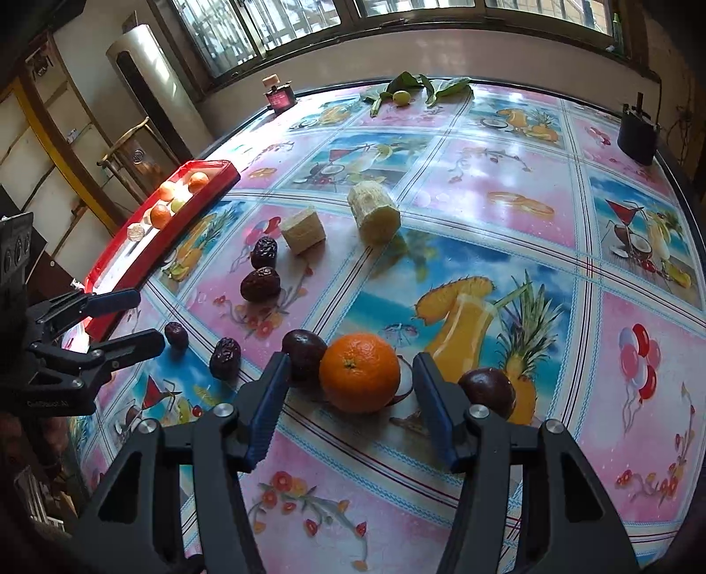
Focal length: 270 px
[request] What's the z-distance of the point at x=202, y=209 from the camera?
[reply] 29.7 cm
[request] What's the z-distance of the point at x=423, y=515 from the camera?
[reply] 8.7 cm
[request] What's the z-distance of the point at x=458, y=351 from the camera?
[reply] 12.7 cm
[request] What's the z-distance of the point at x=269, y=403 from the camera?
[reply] 8.0 cm
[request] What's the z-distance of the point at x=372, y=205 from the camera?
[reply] 16.0 cm
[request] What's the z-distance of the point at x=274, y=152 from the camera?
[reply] 34.5 cm
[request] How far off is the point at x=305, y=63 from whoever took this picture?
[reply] 100.8 cm
